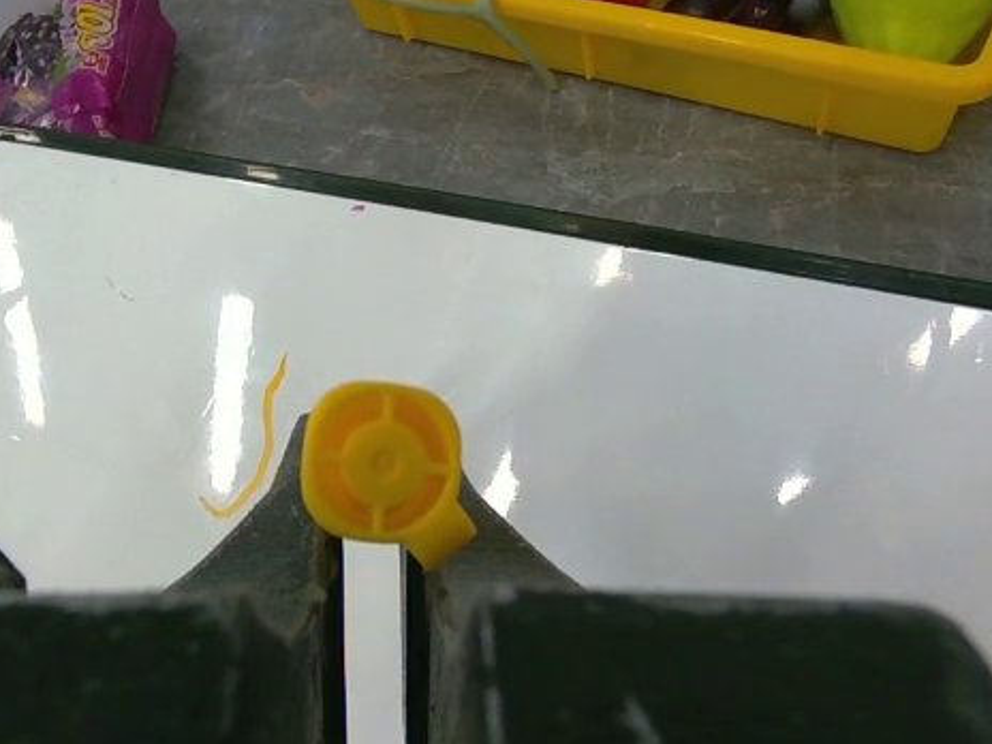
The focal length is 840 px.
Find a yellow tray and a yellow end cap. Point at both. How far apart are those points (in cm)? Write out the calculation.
Yellow tray: pixel (828, 86), depth ~ 37.9 cm
Yellow end cap: pixel (381, 443), depth ~ 8.2 cm
Gap in the image plane ~ 23.7 cm
Depth gap = 37.9 - 8.2 = 29.7 cm
Total distance = sqrt(gap in the image plane**2 + depth gap**2) = sqrt(23.7**2 + 29.7**2) = 38.0 cm
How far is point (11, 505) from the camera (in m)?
0.266
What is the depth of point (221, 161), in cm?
23.1
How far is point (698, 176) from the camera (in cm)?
42.4
